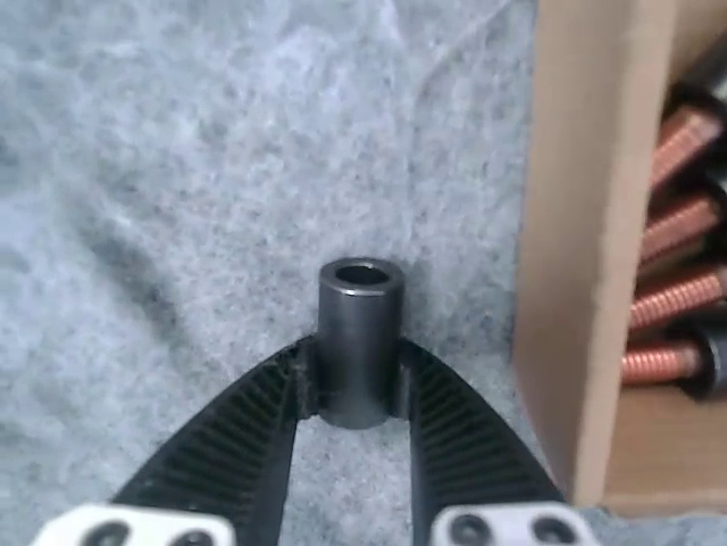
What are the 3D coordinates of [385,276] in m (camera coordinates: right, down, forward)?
(0.006, 0.002, 0.125)

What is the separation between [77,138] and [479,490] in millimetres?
119

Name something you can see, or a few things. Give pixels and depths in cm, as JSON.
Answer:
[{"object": "dark cylindrical sleeve", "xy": [360, 334], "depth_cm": 11.5}]

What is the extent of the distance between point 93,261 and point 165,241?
0.064 ft

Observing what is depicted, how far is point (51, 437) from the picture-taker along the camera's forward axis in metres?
0.15

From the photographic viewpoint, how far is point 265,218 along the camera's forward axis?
135 millimetres

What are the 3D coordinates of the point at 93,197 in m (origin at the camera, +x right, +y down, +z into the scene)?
(-0.067, -0.018, 0.131)

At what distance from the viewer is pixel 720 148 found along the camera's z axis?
0.398 feet

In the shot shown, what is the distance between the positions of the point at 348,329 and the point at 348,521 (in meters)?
0.08

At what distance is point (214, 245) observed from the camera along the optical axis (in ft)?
0.45

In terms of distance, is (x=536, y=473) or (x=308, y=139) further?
(x=308, y=139)

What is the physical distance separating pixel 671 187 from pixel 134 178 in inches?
5.27

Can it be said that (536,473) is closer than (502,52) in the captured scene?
Yes

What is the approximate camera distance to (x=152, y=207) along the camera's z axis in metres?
0.13

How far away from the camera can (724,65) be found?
0.365 feet

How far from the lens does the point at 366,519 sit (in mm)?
162

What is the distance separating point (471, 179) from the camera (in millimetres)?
133

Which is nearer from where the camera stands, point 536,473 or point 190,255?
point 536,473
